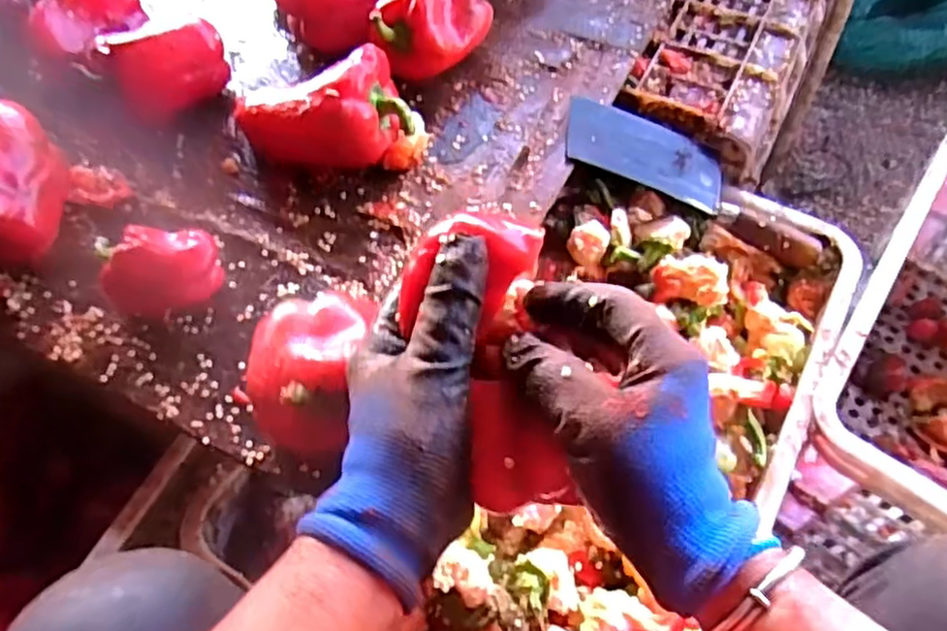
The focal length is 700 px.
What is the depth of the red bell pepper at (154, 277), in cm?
49.3
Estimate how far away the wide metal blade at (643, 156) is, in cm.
62.3
